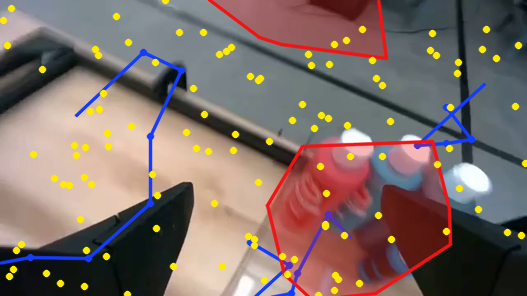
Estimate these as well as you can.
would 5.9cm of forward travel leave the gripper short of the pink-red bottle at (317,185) Yes.
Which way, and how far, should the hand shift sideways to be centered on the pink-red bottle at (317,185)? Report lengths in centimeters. 4.0cm right.
